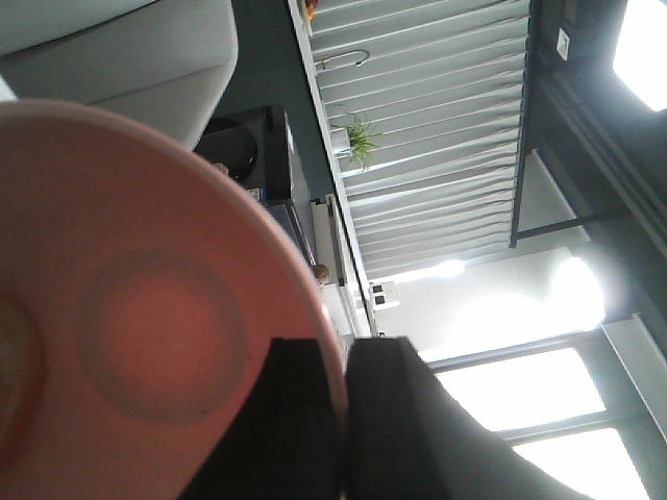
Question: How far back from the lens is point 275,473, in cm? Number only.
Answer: 7.2

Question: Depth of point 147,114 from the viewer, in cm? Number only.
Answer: 100.7

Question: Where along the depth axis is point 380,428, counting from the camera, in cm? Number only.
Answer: 8.4

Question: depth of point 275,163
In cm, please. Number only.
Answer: 195.4

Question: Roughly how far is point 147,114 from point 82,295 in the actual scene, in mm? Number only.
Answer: 931

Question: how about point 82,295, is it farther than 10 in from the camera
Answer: No

